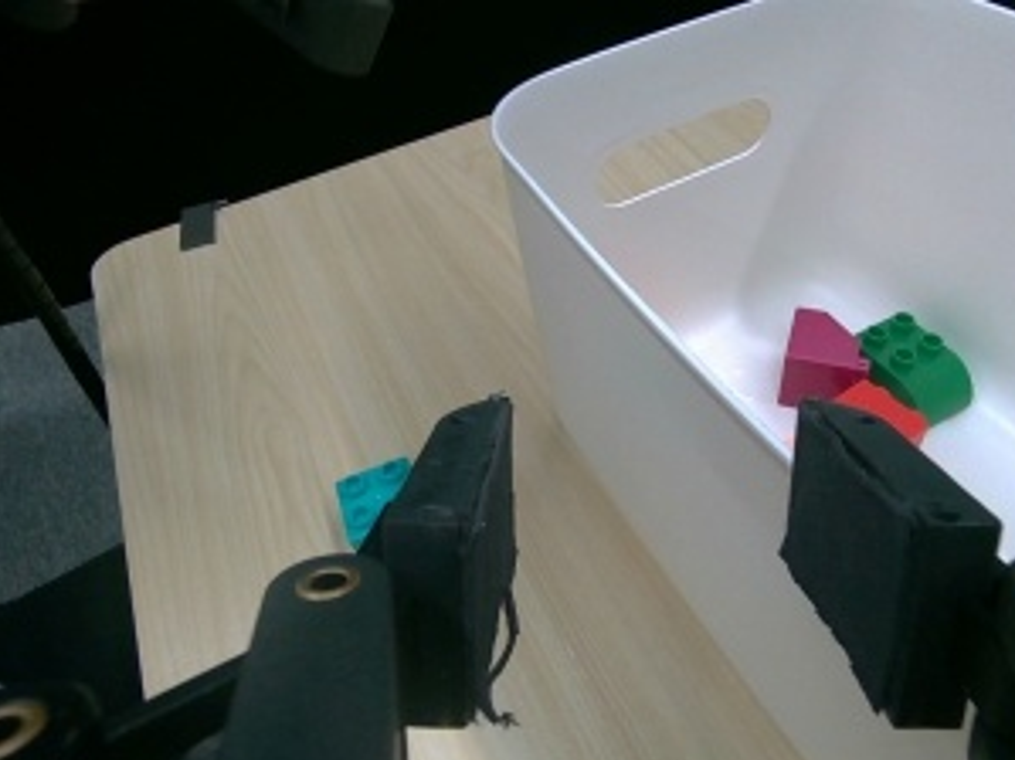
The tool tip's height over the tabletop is 171 millimeters.
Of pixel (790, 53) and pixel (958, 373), pixel (958, 373) is lower.
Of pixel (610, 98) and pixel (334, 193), pixel (610, 98) is higher.
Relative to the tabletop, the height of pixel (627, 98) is 131 millimeters.
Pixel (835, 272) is 23 millimeters above the tabletop.
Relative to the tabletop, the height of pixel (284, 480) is 0 millimeters.
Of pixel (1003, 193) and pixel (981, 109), pixel (1003, 193) is lower.
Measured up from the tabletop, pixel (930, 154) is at 93 millimeters.
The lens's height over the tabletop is 262 millimeters.
